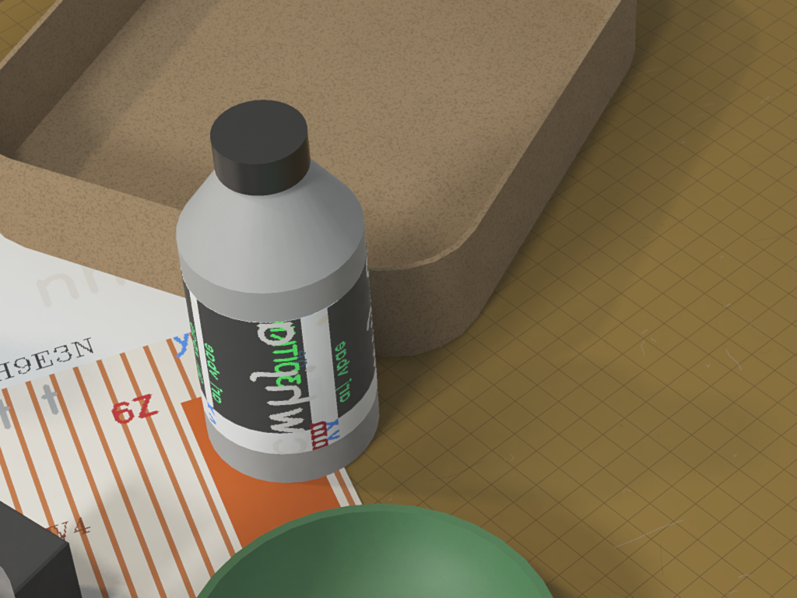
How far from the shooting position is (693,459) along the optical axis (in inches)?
29.97

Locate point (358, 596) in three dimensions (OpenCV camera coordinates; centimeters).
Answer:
(-1.3, 9.5, 71.7)

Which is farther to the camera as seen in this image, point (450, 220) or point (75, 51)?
point (75, 51)

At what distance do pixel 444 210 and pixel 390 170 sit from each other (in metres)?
0.03

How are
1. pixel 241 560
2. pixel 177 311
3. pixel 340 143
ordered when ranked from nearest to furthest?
1. pixel 241 560
2. pixel 177 311
3. pixel 340 143

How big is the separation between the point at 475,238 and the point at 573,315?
53mm

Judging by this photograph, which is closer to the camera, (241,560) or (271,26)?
(241,560)

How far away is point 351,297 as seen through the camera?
2.349 feet

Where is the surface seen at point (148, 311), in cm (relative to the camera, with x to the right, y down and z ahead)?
(-9.2, 0.4, 82.1)

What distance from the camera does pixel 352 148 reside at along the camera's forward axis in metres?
0.87

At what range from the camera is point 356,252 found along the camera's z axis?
2.323 ft

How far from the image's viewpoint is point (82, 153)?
34.63 inches

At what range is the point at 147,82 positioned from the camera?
908 mm

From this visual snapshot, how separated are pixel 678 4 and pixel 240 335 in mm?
309

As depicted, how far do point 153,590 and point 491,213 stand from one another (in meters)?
0.18

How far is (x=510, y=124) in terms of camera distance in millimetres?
880

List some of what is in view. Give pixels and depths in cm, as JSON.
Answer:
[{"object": "bottle", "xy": [279, 301], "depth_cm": 69.8}]

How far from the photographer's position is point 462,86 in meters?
0.90
